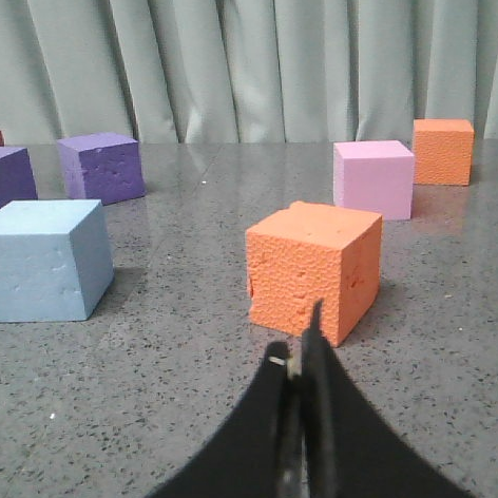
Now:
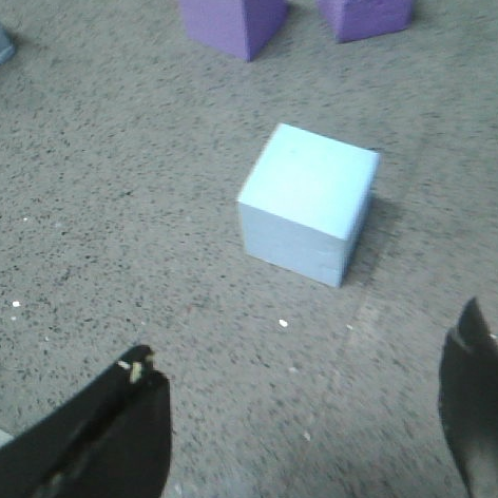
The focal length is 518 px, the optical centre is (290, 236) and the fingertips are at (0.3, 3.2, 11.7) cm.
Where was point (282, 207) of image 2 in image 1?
[9, 230]
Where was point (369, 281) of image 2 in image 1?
[119, 309]
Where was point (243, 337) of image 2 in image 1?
out of view
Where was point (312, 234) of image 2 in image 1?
[42, 244]
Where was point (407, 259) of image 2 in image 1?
[155, 291]
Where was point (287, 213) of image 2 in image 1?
[14, 232]
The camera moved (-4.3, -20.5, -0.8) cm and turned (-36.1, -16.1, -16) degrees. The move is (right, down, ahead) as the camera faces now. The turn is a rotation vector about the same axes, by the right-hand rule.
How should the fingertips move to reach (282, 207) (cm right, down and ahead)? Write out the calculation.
Same point in image 1: (9, 230)
Lens distortion: small
Corrected for the turn = (9, 230) rotated by (36.1, 16.1, 16) degrees = (193, -203)
Shift in y = -203 - 207 = -410 px
Pixels from centre = -203 - 236 = -439 px
Depth = (focal length · move down - pixels from centre · move ahead) / shift = (518 · (-20.5) - (-439) · (-0.8)) / (-410) = (-10619 - 351.2) / (-410) = -10970.2 / (-410) = 26.8 cm
Right of the camera = (x - centre x) · depth / focal length = (282 - 290) · 26.8 / 518 = -0.4 cm
Down from the camera = (y - centre y) · depth / focal length = (207 - 236) · 26.8 / 518 = -1.5 cm
From the fingertips = (right, down, depth) - fingertips = (-0.4, -1.5, 26.8) - (0.3, 3.2, 11.7) = (-0.7, -4.7, 15.1) cm
Between the fingers? no
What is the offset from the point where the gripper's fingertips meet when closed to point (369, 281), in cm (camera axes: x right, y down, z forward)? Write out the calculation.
Same point in image 1: (119, 309)
Lens distortion: small
Corrected for the turn = (119, 309) rotated by (36.1, 16.1, 16) degrees = (296, -69)
Shift in y = -69 - 281 = -350 px
Pixels from centre = -69 - 236 = -305 px
Depth = (focal length · move down - pixels from centre · move ahead) / shift = (518 · (-20.5) - (-305) · (-0.8)) / (-350) = (-10619 - 244) / (-350) = -10863 / (-350) = 31.0 cm
Right of the camera = (x - centre x) · depth / focal length = (369 - 290) · 31.0 / 518 = 4.7 cm
Down from the camera = (y - centre y) · depth / focal length = (281 - 236) · 31.0 / 518 = 2.7 cm
From the fingertips = (right, down, depth) - fingertips = (4.7, 2.7, 31.0) - (0.3, 3.2, 11.7) = (4.4, -0.5, 19.3) cm
Between the fingers? no
